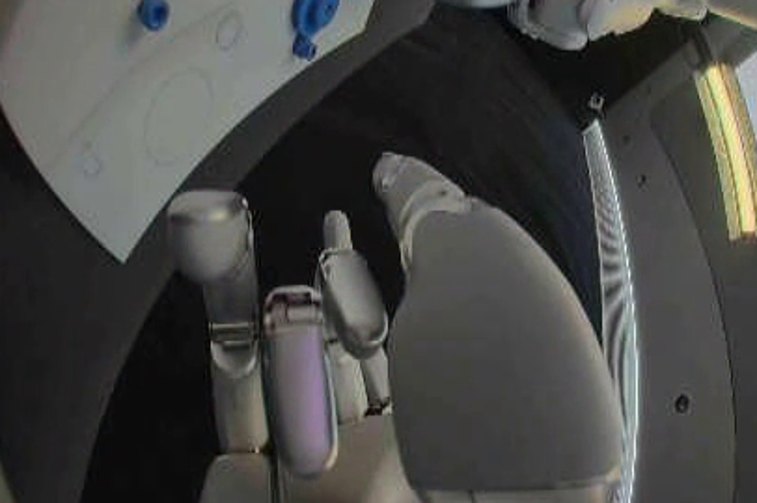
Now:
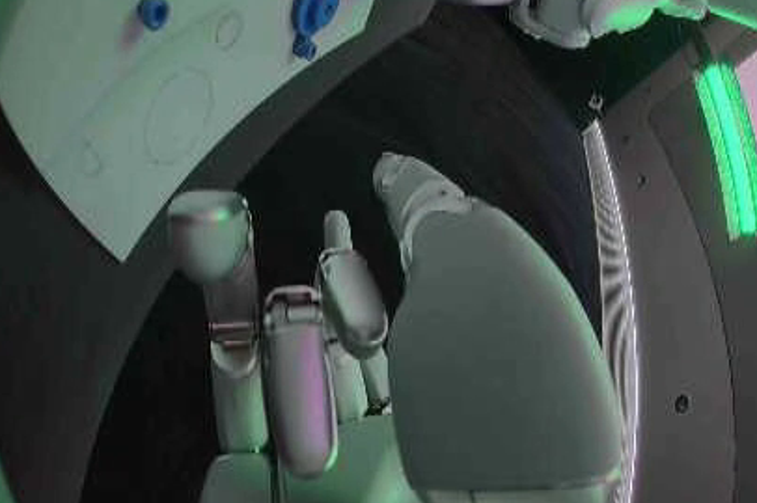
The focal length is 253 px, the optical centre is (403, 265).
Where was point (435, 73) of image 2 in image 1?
[435, 73]
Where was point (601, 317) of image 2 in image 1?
[601, 317]
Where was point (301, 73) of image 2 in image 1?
[301, 73]
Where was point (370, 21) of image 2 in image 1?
[370, 21]
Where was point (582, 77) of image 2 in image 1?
[582, 77]
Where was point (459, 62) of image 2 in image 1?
[459, 62]
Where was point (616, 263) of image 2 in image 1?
[616, 261]
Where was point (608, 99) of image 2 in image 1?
[609, 99]
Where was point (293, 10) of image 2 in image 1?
[293, 10]
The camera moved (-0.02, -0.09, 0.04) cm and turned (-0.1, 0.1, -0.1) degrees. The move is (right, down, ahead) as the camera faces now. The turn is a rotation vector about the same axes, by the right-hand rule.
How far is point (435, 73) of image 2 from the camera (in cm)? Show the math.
Match in image 1: (435, 73)
Lens distortion: too large to triangulate
Estimated depth ~ 111.7 cm
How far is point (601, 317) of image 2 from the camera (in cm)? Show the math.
Match in image 1: (601, 317)
Lens distortion: too large to triangulate
Estimated depth ~ 129.1 cm
